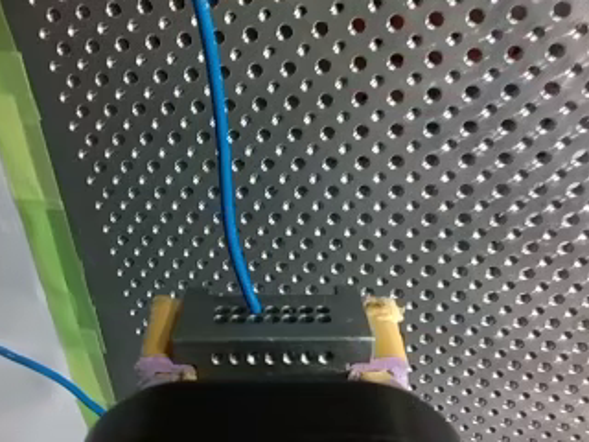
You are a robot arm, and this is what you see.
1. Tell me if the black connector at (267, 337) is beyond 0.3 m from the camera. Answer yes or no.
no
2. What's the depth to pixel (531, 91), in metres? A rough figure will do.
The depth is 0.31 m.
3. Find the depth of pixel (21, 299). Measure in metres. A rough figure will do.
It's roughly 0.47 m from the lens.
